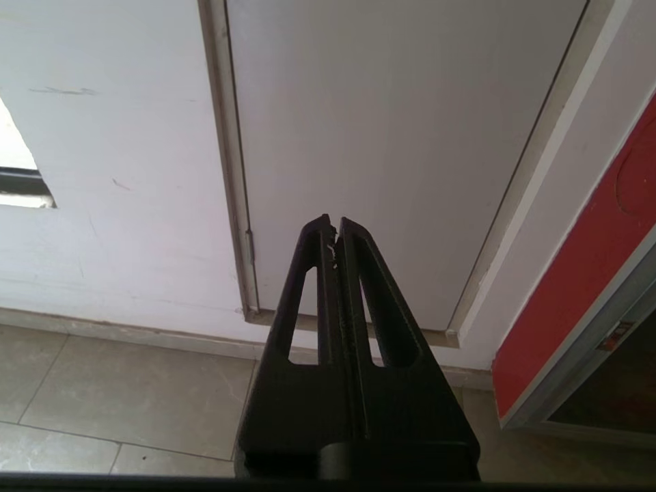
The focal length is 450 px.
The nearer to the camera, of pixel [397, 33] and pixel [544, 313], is pixel [397, 33].
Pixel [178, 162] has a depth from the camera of 81.5 centimetres.
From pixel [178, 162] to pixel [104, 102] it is 15.6 centimetres.
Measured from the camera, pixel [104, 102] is 74.1 centimetres away.
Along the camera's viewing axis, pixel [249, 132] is 79.0 centimetres out.
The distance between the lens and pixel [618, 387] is 86.3 centimetres.
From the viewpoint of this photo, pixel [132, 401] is 115.0 centimetres away.
